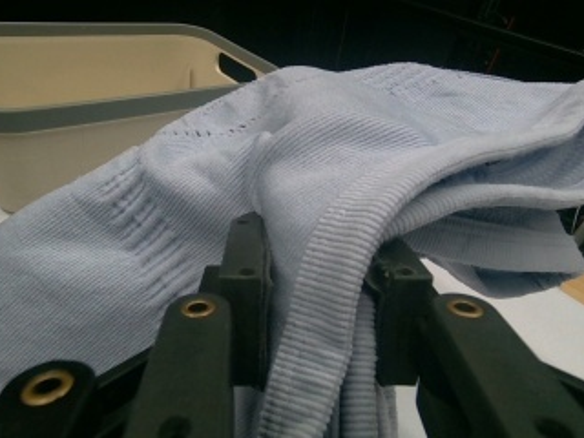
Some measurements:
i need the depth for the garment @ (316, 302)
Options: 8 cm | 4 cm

8 cm

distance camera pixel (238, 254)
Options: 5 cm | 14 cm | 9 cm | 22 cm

9 cm

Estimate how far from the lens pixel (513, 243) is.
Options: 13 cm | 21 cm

13 cm

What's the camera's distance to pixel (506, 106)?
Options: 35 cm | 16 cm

16 cm

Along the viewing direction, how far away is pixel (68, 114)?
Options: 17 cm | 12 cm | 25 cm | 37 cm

25 cm

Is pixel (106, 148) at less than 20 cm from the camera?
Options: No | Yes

No

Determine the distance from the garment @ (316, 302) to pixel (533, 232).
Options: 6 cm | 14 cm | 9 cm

9 cm

